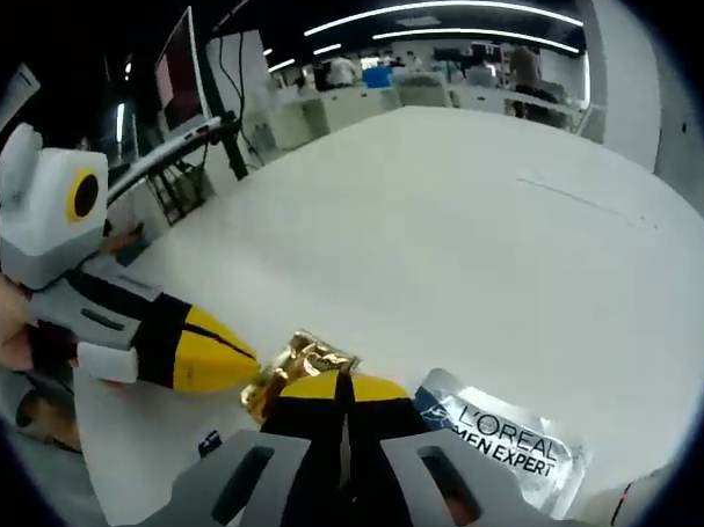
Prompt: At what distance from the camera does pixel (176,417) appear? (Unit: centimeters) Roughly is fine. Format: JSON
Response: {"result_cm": 11}

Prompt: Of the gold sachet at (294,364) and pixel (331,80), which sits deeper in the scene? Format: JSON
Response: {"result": "pixel (331,80)"}

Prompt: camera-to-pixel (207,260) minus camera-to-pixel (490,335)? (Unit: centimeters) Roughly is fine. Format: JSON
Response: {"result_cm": 12}

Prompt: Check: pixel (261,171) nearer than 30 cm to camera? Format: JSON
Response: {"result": false}

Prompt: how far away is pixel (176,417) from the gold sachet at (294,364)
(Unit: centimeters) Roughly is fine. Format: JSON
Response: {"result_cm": 10}

